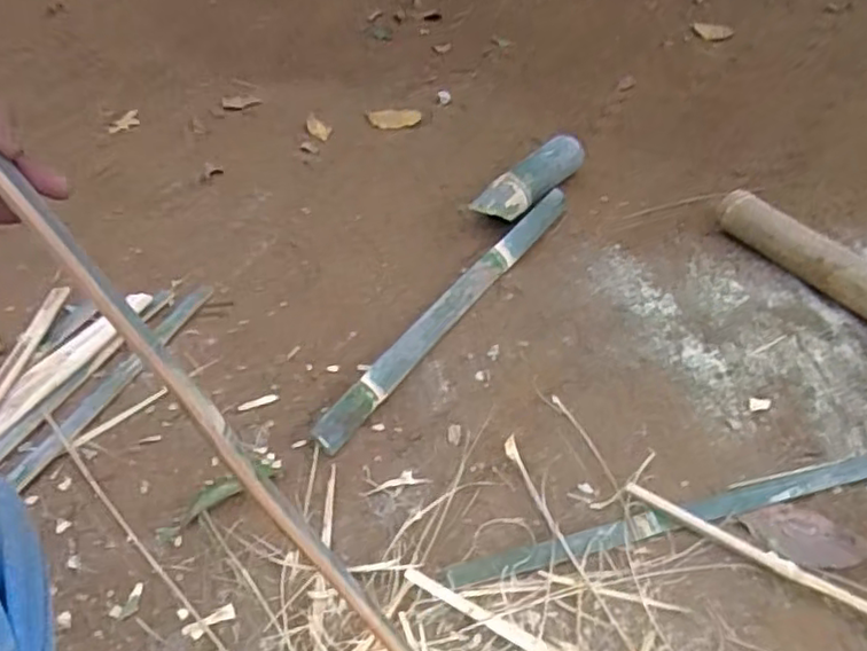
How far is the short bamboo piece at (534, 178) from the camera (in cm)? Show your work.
Endpoints: (484, 215), (578, 140)
True size ≈ 21.5 cm
Apparent size = √((578 - 484)² + (215 - 140)²) = 120 px
Focal length ≈ 730 px
Distance = focal length · true size / apparent size = 730 · 21.5 / 120 = 130.8 cm
